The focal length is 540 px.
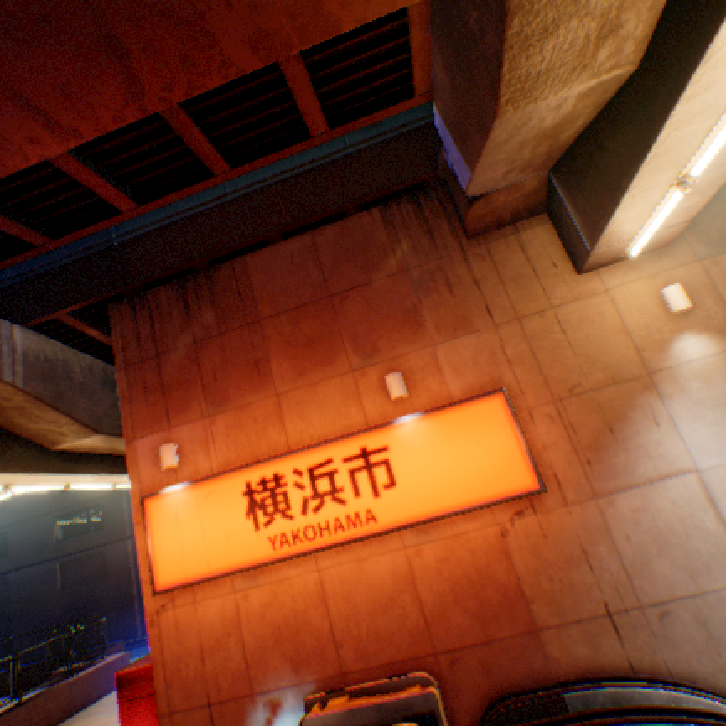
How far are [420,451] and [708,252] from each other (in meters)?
5.77

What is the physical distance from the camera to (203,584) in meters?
9.63

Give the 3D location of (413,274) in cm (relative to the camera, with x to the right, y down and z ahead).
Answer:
(90, -171, 1008)

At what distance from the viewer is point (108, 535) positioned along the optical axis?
3589 cm

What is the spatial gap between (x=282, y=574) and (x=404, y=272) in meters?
5.70

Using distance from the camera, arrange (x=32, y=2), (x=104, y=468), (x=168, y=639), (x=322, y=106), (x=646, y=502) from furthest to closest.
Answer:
1. (x=104, y=468)
2. (x=168, y=639)
3. (x=646, y=502)
4. (x=322, y=106)
5. (x=32, y=2)

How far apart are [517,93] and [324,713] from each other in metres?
8.50

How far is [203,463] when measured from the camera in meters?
10.0

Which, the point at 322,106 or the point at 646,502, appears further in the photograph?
the point at 646,502

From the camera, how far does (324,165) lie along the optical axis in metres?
10.9

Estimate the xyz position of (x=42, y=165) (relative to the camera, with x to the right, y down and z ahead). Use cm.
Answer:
(-486, -300, 735)

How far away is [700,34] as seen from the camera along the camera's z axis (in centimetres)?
440

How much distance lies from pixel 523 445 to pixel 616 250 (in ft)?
11.3

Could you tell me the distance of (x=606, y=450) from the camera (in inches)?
356

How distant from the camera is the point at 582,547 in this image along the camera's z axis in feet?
29.1

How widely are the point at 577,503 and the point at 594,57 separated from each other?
6.43 metres

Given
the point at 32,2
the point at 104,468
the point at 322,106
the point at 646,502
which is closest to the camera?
the point at 32,2

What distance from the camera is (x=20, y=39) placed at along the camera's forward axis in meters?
3.80

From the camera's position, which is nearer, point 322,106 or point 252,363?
point 322,106

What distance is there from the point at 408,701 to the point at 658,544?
166 inches

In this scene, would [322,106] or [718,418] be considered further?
[718,418]

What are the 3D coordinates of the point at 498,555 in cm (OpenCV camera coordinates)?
(202, 289, 901)

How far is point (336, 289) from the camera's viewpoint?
10274 mm
